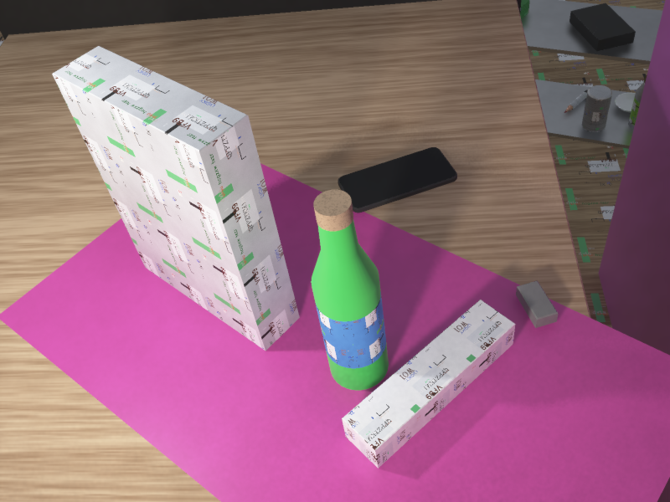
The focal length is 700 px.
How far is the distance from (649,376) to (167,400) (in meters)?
0.475

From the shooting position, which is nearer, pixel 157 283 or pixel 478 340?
pixel 478 340

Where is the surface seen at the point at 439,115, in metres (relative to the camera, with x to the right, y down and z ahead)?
(0.145, -0.188, 0.981)

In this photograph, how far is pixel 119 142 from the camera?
64.5 centimetres

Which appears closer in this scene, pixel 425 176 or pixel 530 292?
pixel 530 292

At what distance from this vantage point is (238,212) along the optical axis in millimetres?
612

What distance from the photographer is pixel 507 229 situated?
0.823 metres

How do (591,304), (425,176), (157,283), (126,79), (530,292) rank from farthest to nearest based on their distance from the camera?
(591,304) → (425,176) → (157,283) → (530,292) → (126,79)

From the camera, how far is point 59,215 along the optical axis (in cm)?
93.3

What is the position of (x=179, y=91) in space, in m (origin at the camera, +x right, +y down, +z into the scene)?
(-0.133, -0.137, 0.603)

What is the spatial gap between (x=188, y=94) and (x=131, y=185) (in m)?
0.143

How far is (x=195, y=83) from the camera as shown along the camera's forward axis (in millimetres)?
1107

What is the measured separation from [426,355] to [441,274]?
137mm

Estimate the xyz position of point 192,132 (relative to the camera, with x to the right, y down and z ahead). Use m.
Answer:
(-0.114, -0.094, 0.561)

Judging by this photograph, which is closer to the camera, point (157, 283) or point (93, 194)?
point (157, 283)

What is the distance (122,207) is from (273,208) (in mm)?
202

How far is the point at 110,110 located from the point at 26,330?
328 mm

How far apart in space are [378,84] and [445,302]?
42.2 cm

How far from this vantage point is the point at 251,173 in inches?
23.79

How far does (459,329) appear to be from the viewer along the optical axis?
2.272 feet

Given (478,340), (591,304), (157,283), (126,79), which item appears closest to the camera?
(126,79)

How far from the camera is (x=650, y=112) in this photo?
128.8cm

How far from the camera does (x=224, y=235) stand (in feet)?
2.032
